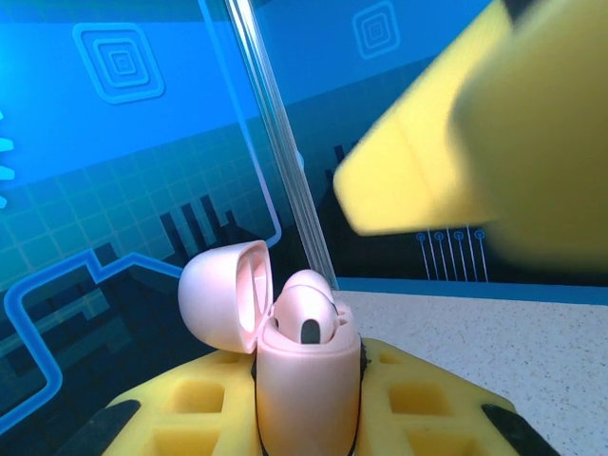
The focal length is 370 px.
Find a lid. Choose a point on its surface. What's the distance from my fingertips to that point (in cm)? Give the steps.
Where the fingertips would meet: at (309, 363), depth: about 9.3 cm
Lid: at (224, 292), depth: about 6.8 cm
Forward = object depth - fingertip depth = 6.8 - 9.3 = -2.5 cm
Right of the fingertips: about -1.6 cm
Down from the fingertips: about -2.2 cm
Straight-line distance = sqrt(forward^2 + right^2 + down^2) = sqrt((-2.5)^2 + (-1.6)^2 + (-2.2)^2) = 3.7 cm
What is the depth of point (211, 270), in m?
0.07
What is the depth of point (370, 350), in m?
0.08
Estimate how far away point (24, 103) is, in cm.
47.0
